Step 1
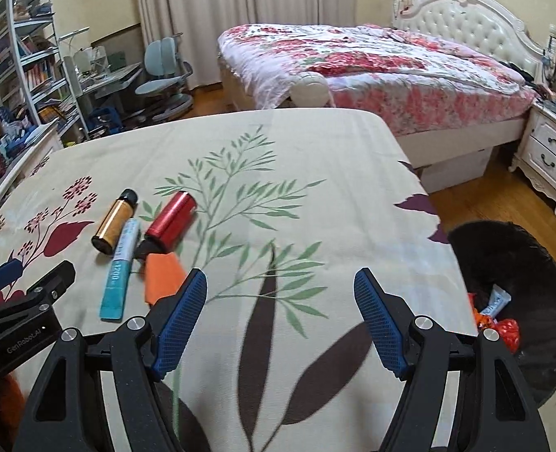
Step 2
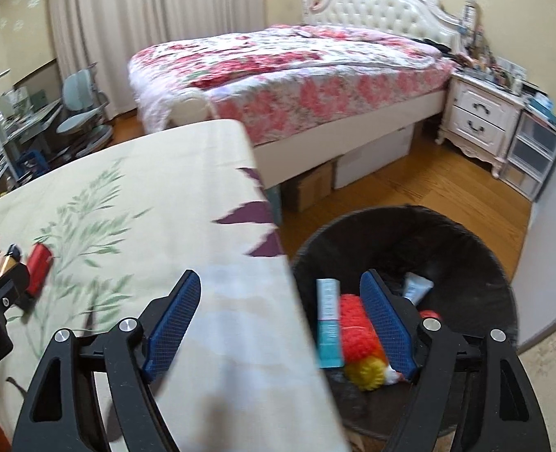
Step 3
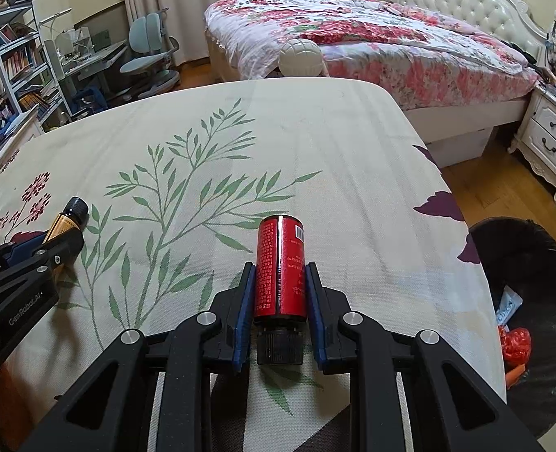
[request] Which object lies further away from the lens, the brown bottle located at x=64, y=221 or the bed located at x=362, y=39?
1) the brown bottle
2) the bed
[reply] 2)
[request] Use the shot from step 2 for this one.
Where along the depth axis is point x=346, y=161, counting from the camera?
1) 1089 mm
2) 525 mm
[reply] 1)
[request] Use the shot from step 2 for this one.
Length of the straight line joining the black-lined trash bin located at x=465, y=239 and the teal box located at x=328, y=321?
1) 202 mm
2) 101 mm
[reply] 1)
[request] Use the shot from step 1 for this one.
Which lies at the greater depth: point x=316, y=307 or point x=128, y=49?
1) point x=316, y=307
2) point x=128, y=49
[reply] 2)
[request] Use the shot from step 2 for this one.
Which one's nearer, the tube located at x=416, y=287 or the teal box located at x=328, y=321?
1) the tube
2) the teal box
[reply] 2)
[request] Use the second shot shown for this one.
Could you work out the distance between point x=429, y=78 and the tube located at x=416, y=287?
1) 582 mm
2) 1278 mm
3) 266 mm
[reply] 2)
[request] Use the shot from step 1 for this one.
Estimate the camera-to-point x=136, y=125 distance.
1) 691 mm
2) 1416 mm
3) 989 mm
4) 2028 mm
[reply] 4)
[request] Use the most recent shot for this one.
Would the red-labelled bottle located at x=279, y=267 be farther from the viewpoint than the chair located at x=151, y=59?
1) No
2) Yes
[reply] 1)
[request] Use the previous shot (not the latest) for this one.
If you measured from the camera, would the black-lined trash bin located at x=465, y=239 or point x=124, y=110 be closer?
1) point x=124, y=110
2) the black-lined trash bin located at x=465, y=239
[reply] 2)
